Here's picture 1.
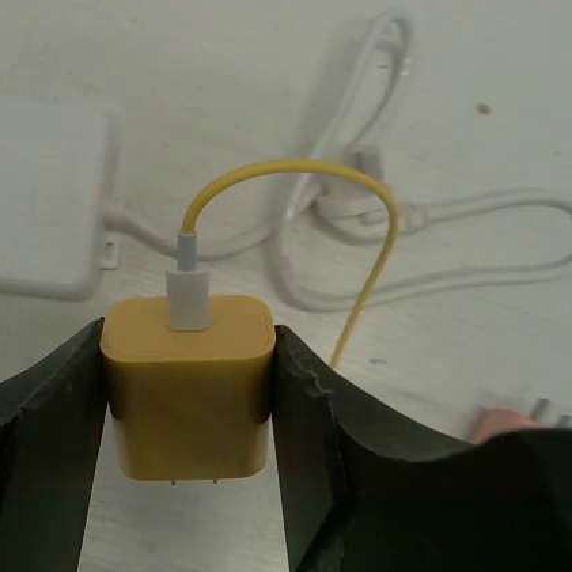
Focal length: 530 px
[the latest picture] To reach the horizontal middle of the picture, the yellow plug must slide right.
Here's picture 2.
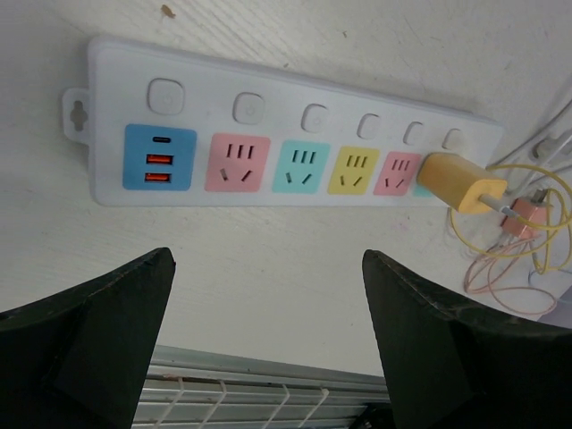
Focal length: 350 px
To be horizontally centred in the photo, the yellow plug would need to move left.
